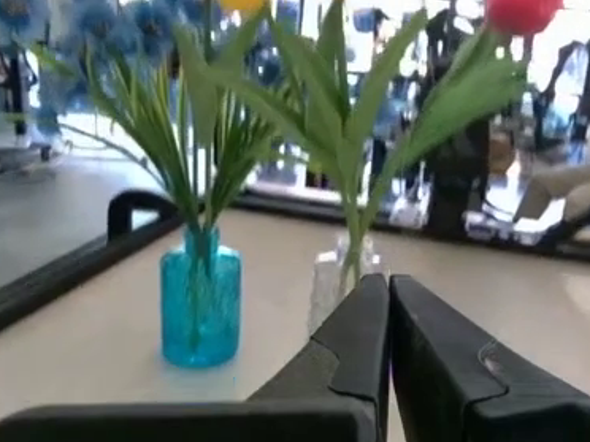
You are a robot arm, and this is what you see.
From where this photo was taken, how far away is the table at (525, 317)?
Around 0.528 metres

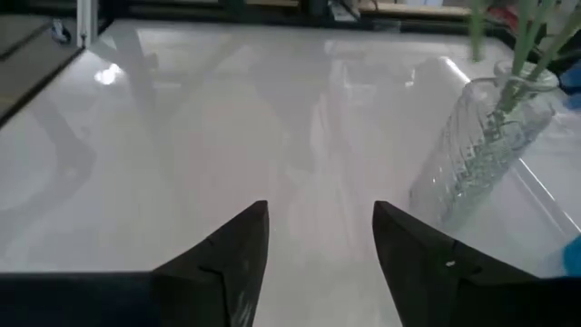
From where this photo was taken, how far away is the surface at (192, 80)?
Around 0.402 metres

